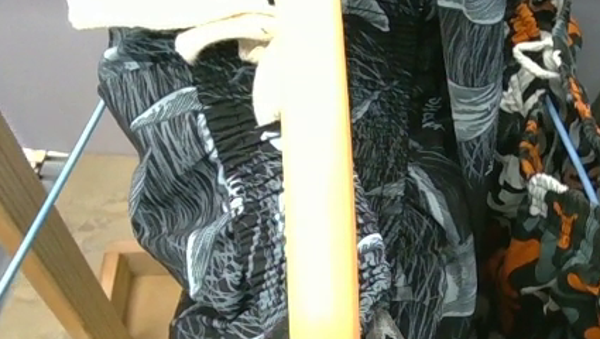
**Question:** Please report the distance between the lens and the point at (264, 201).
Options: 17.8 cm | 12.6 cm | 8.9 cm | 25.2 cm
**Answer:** 17.8 cm

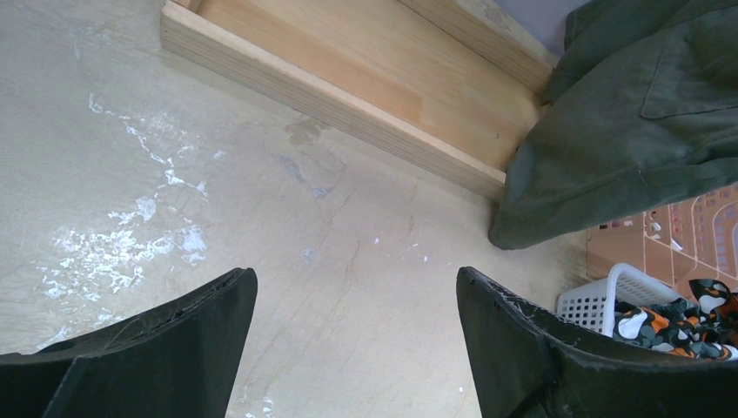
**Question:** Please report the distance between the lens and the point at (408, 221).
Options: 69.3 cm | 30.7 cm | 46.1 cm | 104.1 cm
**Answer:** 46.1 cm

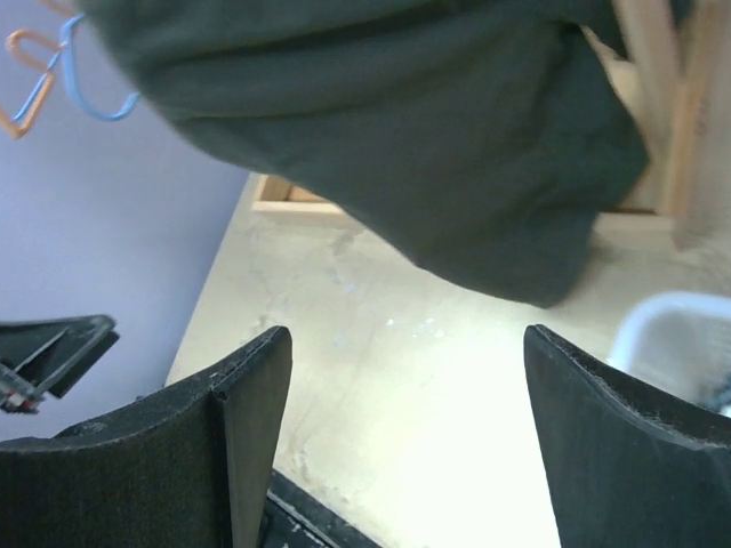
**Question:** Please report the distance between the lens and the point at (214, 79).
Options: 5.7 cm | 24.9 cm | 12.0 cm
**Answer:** 24.9 cm

